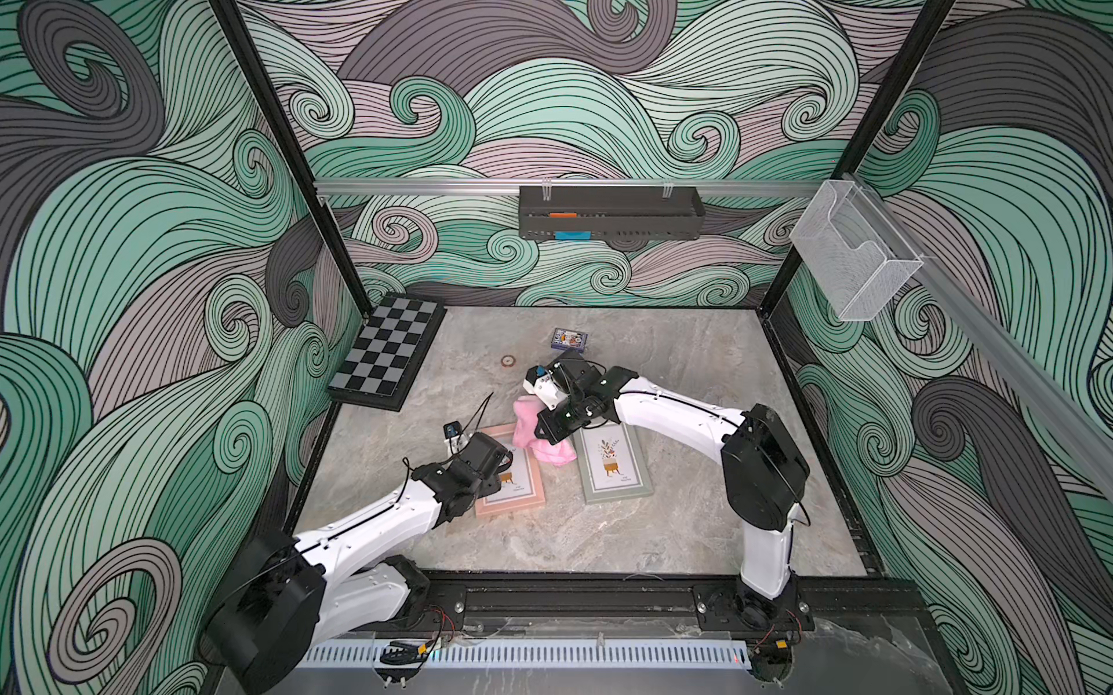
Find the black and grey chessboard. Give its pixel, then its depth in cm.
(379, 370), 104.6 cm
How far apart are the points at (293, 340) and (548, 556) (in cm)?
71.0
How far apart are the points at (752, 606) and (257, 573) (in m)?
0.668
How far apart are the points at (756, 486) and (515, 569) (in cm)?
51.4
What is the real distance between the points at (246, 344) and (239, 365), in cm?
4.1
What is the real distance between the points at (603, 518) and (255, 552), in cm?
61.1
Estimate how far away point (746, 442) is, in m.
0.490
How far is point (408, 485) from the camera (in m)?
0.577
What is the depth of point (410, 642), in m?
0.741
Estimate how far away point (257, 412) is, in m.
0.813
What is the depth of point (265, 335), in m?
0.837
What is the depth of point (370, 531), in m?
0.493
